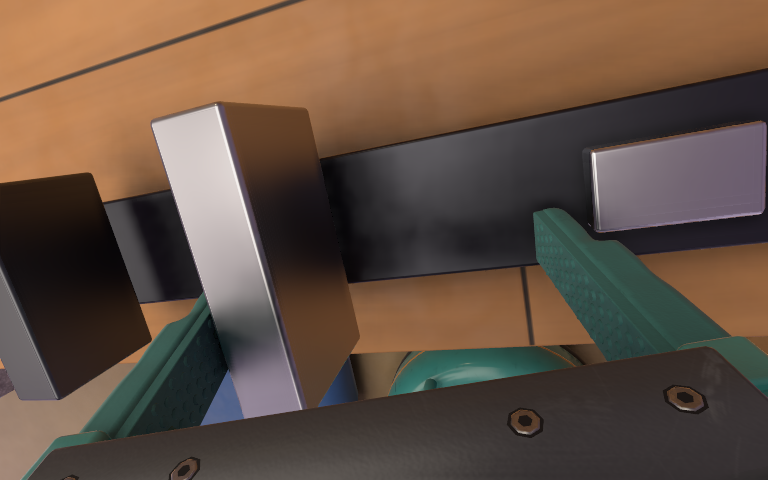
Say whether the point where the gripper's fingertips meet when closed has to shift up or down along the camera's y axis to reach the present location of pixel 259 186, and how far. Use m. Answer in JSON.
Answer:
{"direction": "up", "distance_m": 0.025}

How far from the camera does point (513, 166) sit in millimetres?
157

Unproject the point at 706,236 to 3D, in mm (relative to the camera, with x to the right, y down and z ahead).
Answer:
(118, -1, 147)

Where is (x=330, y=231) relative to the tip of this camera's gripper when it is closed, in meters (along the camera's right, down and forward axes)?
(-0.022, -0.013, 0.008)

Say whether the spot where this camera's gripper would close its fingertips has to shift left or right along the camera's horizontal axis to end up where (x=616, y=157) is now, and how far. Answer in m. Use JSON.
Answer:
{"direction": "right", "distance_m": 0.077}

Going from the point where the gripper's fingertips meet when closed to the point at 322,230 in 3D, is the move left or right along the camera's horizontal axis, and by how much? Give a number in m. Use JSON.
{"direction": "left", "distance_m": 0.024}

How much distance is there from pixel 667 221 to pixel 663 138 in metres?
0.03

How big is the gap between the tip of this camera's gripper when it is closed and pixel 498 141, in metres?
0.07

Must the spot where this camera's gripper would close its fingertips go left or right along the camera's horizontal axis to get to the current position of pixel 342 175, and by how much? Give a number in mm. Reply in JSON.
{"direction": "left", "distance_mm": 19}

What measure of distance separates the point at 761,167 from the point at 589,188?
48mm

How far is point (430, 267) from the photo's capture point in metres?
0.18

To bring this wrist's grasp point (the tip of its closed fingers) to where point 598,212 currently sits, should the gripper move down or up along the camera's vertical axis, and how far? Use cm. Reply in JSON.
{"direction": "up", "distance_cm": 1.9}

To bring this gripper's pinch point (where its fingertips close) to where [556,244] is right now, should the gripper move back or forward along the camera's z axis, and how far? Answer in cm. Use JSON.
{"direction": "back", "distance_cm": 2.9}

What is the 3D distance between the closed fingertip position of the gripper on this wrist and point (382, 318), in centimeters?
7.1

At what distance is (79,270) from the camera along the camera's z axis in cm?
17.9

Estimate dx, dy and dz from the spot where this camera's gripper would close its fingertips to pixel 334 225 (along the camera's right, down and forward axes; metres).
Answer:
(-0.021, -0.015, 0.013)

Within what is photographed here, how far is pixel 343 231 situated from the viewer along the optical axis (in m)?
0.18

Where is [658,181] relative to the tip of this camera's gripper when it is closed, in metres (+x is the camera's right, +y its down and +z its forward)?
(0.091, -0.029, -0.019)

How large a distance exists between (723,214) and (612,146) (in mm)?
41

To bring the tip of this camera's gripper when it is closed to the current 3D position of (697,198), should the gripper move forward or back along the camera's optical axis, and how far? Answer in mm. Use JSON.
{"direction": "back", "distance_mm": 20}
